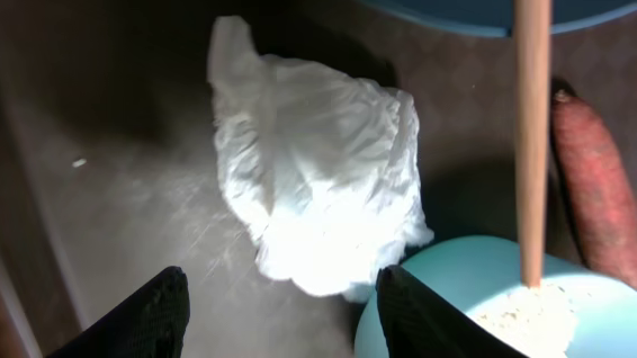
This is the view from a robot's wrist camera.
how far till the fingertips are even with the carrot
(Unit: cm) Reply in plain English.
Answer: Measured along the approach axis, the fingertips are short of the carrot by 5.9 cm.
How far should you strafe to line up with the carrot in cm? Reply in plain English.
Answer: The left-right offset of the carrot with respect to the end effector is 12.4 cm right.
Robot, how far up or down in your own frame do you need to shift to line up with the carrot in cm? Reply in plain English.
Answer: In the end effector frame, the vertical misalignment between the approach axis and the carrot is 0.9 cm up.
